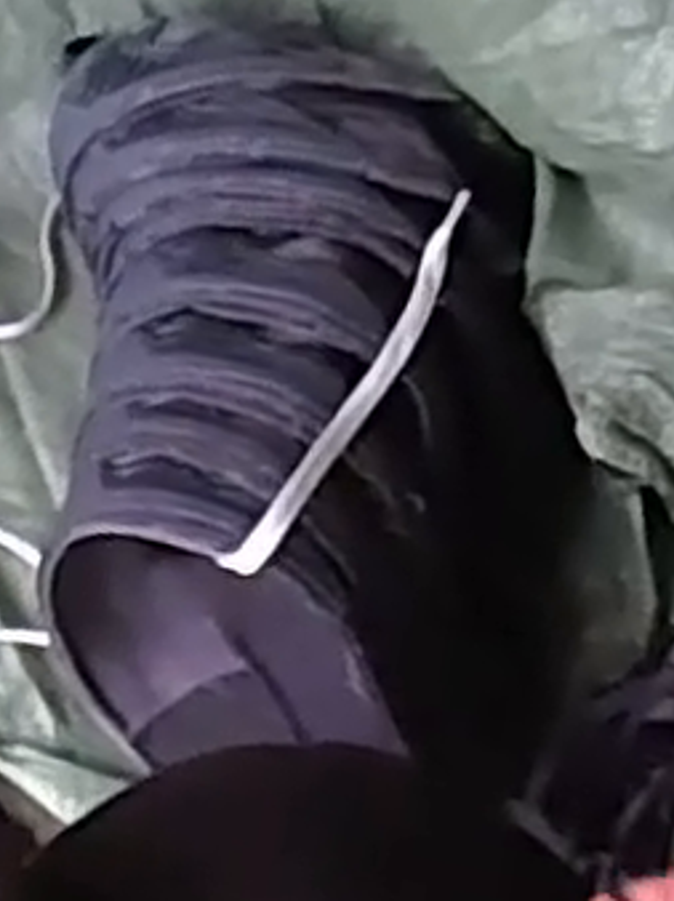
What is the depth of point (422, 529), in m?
0.711
